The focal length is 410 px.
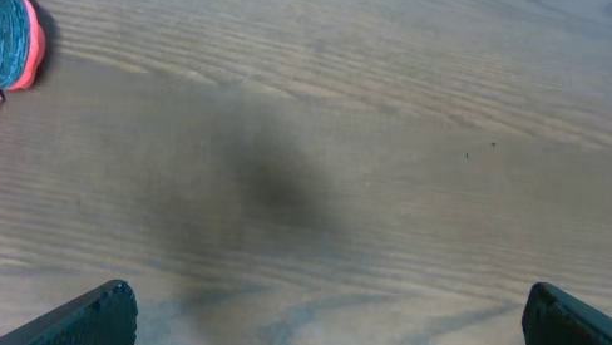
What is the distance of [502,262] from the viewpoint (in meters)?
0.362

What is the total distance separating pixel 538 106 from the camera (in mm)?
459

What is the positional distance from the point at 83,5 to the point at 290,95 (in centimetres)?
22.1

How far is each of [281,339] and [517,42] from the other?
1.497 ft

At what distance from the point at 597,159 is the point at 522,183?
11.6 cm

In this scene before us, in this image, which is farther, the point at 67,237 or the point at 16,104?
the point at 16,104

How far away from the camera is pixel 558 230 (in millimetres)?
389

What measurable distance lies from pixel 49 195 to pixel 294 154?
0.638ft

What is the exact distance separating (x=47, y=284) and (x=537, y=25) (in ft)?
2.010

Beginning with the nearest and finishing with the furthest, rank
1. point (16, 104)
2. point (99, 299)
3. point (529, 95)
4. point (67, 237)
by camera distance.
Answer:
point (99, 299) → point (67, 237) → point (16, 104) → point (529, 95)

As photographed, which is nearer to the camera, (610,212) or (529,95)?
(610,212)

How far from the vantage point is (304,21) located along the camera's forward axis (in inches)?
17.61

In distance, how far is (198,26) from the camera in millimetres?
415

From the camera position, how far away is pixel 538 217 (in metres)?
0.391

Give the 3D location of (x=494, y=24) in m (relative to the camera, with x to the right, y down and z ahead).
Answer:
(0.246, -0.193, 0.510)

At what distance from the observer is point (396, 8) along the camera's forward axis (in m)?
0.487

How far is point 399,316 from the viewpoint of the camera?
32.4cm

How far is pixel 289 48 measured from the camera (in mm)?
425

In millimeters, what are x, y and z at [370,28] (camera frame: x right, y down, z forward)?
(75, -167, 463)

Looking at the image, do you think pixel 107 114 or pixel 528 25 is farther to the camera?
pixel 528 25

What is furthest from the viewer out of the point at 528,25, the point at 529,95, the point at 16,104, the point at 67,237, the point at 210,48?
the point at 528,25

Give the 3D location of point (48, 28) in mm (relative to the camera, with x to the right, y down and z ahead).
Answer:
(-238, -134, 381)

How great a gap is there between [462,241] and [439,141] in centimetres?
10.5
